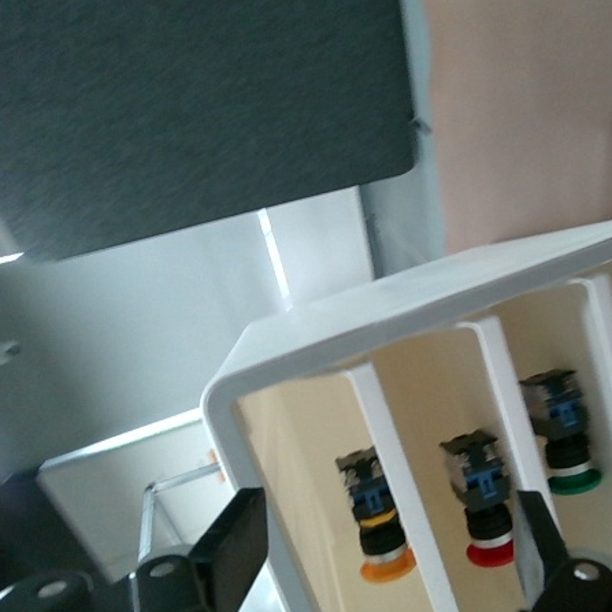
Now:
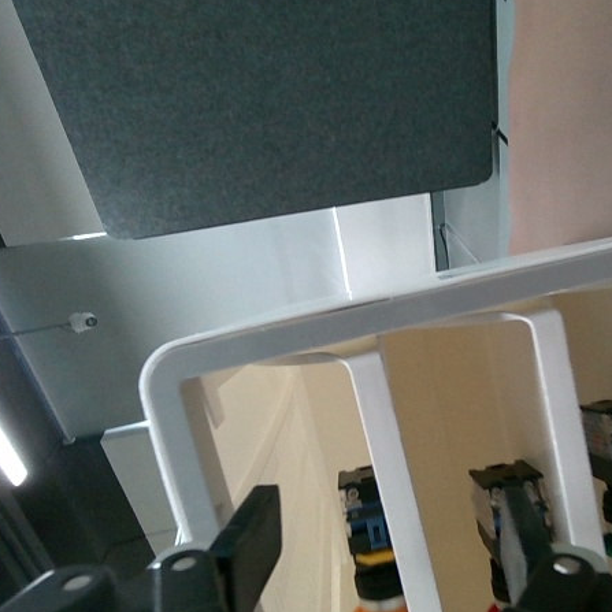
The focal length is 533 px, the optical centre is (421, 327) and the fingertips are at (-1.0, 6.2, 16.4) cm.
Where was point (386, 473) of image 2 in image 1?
[386, 451]
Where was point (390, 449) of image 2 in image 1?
[387, 434]
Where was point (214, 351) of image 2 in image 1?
[249, 377]
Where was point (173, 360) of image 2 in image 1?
[221, 390]
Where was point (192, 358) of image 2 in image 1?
[235, 384]
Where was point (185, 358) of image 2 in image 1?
[230, 385]
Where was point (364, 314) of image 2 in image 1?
[360, 336]
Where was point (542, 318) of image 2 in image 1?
[485, 323]
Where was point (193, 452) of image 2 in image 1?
[247, 458]
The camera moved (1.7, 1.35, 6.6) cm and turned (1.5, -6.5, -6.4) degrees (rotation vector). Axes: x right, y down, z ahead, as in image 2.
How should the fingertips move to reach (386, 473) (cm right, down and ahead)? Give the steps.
Match in image 1: (386, 451)
Lens distortion: small
With the camera's turn undone = (386, 451) rotated by (-1.5, 6.5, 6.4) degrees = (432, 464)
Shift in x = 432 - 386 = 46 px
Pixels from centre = 432 - 421 = 11 px
Depth = (focal length × move right - pixels from centre × move ahead) / shift = (533 × 1.7 - 11 × 6.6) / 46 = (906.1 - 72.6) / 46 = 833.5 / 46 = 18.1 cm
Right of the camera = (x - centre x) × depth / focal length = (386 - 421) × 18.1 / 533 = -1.2 cm
Down from the camera = (y - centre y) × depth / focal length = (473 - 327) × 18.1 / 533 = 5.0 cm
From the fingertips = (right, down, depth) - fingertips = (-1.2, 5.0, 18.1) - (-1.0, 6.2, 16.4) = (-0.2, -1.2, 1.7) cm
Would the fingertips close on that exact spot? no
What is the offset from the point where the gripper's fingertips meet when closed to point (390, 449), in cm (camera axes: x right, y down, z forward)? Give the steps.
Match in image 1: (387, 434)
Lens distortion: small
With the camera's turn undone = (387, 434) rotated by (-1.5, 6.5, 6.4) degrees = (435, 447)
Shift in x = 435 - 390 = 45 px
Pixels from centre = 435 - 421 = 14 px
Depth = (focal length × move right - pixels from centre × move ahead) / shift = (533 × 1.7 - 14 × 6.6) / 45 = (906.1 - 92.4) / 45 = 813.7 / 45 = 18.1 cm
Right of the camera = (x - centre x) × depth / focal length = (390 - 421) × 18.1 / 533 = -1.1 cm
Down from the camera = (y - centre y) × depth / focal length = (449 - 327) × 18.1 / 533 = 4.1 cm
From the fingertips = (right, down, depth) - fingertips = (-1.1, 4.1, 18.1) - (-1.0, 6.2, 16.4) = (-0.1, -2.1, 1.7) cm
Would the fingertips close on that exact spot? no
